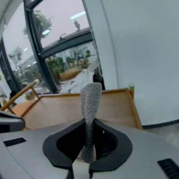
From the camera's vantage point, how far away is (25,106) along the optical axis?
67.1cm

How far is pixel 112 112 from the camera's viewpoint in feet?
0.804

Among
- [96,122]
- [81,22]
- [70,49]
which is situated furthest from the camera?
[70,49]

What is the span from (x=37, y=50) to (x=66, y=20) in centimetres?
59.7

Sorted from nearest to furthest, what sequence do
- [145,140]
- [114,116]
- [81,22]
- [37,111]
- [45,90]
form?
[145,140], [114,116], [37,111], [81,22], [45,90]

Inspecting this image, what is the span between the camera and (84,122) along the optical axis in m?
0.094

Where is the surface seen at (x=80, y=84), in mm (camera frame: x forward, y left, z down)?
(606, 79, -42)

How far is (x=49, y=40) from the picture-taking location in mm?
733

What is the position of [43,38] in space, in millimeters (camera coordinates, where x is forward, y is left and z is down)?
(735, 649, -707)

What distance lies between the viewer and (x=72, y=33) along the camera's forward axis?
2.093 feet

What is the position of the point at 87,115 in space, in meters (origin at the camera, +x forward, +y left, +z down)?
(0.102, 0.003, 0.039)

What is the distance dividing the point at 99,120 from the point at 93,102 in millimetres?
28

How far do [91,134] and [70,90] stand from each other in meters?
0.684

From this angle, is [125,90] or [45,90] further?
[45,90]

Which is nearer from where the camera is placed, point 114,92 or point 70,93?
point 114,92

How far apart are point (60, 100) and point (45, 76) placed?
2.639 ft

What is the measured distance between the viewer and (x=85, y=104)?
4.30 inches

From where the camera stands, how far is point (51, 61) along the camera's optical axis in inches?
37.44

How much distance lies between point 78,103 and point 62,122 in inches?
4.46

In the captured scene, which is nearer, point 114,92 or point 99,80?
point 114,92

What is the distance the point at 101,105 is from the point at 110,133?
0.226 meters

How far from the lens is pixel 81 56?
826mm

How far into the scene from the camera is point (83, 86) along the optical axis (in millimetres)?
596
